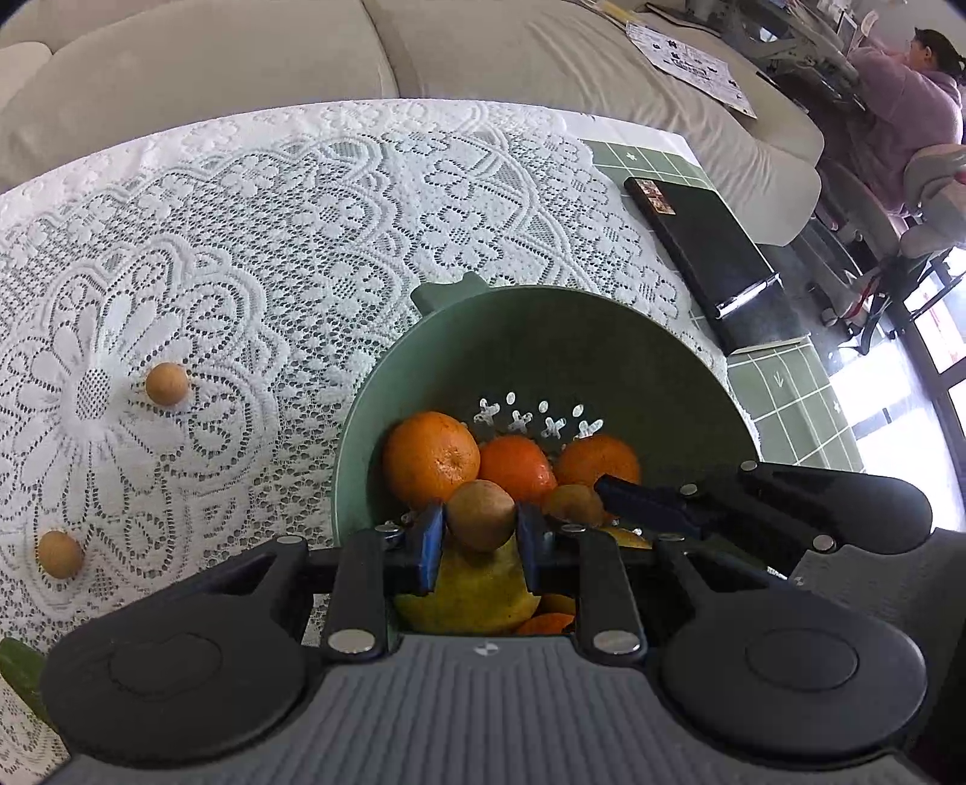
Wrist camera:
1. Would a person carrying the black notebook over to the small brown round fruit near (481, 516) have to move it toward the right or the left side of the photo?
left
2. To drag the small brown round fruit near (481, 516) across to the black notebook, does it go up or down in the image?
up
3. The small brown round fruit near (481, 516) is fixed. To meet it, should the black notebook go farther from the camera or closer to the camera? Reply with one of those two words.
closer
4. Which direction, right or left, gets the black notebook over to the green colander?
left
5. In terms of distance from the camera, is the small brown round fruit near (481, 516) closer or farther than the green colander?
closer
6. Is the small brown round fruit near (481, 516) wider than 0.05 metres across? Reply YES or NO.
NO
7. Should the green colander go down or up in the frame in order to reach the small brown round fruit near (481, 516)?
down
